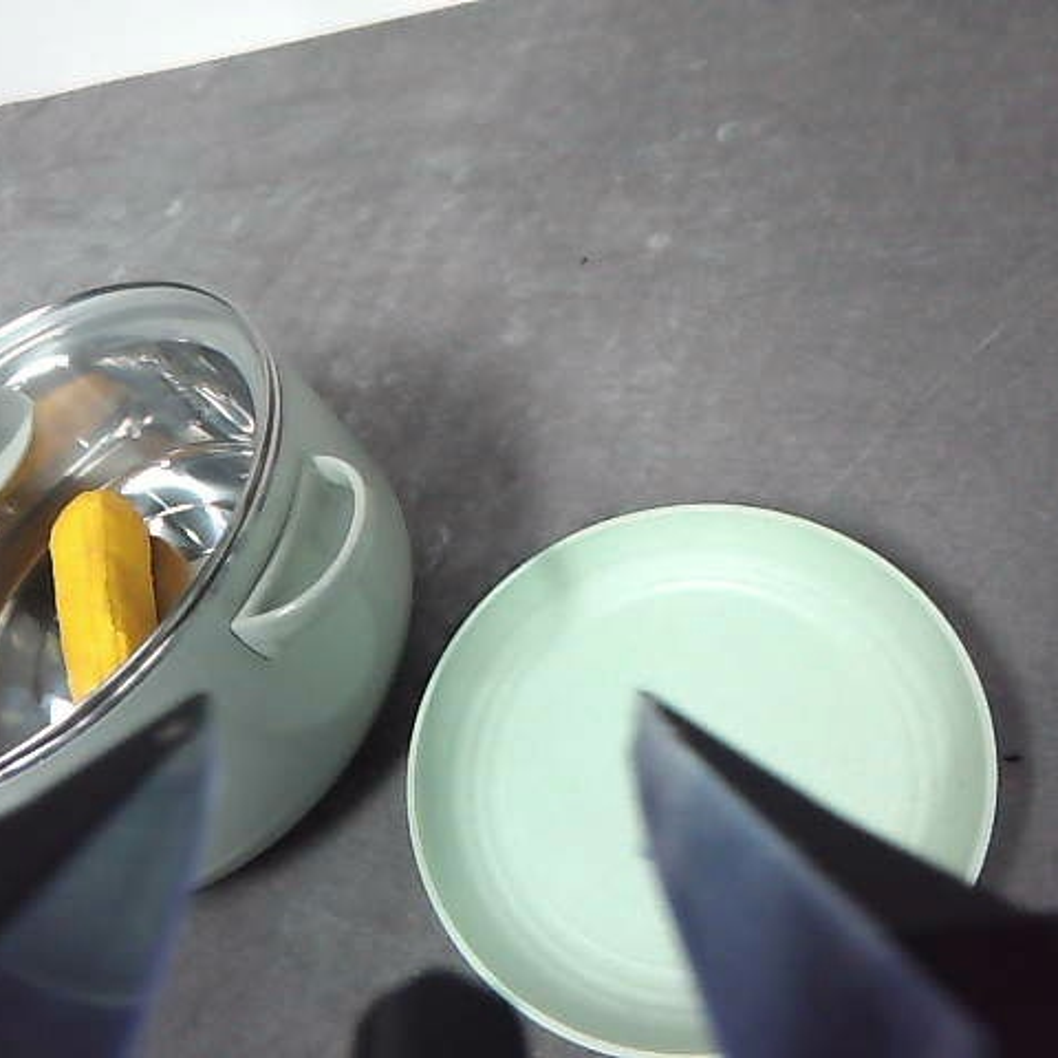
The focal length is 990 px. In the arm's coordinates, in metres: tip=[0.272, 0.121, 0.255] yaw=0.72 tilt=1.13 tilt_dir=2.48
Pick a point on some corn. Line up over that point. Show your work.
Corn: pixel (102, 589)
Spot straight below the gripper: below the image
Gap right in the image ≈ -0.206 m
Gap up in the image ≈ 0.188 m
Image right, in the arm's axes = (cos(yaw), sin(yaw)) = (cos(0.72), sin(0.72)) = (0.752, 0.659)
Image up, in the arm's axes = (-sin(yaw), cos(yaw)) = (-0.659, 0.752)
Move = gap right × image right + gap up × image up = -0.206 × (0.752, 0.659) + 0.188 × (-0.659, 0.752) = (-0.279, 0.006) m
Goal = tip + move = (0.272, 0.121) + (-0.279, 0.006) = (-0.007, 0.127) m
Distance to move = √((-0.279)² + 0.006²) = 0.279 m
Lined up already (within 0.02 m)? 0.279 ≥ 0.02, so no
